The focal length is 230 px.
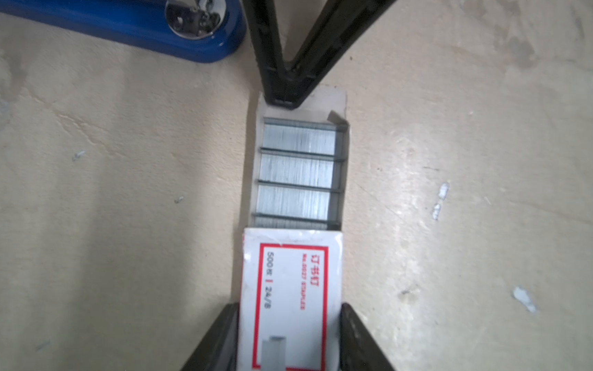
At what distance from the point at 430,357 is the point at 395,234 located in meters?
0.048

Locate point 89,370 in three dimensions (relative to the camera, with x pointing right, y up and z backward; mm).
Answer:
(-88, -73, -94)

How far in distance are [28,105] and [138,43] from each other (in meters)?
0.061

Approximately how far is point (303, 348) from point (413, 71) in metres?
0.123

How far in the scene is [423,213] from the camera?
0.105m

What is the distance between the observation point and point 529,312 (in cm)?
10.1

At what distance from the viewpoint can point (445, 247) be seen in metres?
0.103

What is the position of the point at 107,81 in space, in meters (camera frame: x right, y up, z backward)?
(-0.093, 0.048, -0.110)

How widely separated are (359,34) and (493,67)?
0.082 m

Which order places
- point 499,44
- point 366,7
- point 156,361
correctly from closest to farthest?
point 366,7, point 156,361, point 499,44

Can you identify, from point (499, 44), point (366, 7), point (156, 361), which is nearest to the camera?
point (366, 7)

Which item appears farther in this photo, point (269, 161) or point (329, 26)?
point (269, 161)

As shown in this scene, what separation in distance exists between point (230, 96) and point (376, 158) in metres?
0.074

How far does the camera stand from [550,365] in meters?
0.099

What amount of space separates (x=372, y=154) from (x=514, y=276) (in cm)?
7.7

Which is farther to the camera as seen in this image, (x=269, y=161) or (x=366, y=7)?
(x=269, y=161)

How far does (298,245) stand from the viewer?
9.0 centimetres

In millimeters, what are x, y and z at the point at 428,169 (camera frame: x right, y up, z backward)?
(60, 7, -108)

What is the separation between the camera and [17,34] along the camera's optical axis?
4.40 inches

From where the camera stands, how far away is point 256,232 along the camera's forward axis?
0.299 ft

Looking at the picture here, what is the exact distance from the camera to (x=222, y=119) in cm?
10.9

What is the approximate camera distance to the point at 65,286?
0.320 feet

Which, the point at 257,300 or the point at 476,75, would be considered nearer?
the point at 257,300
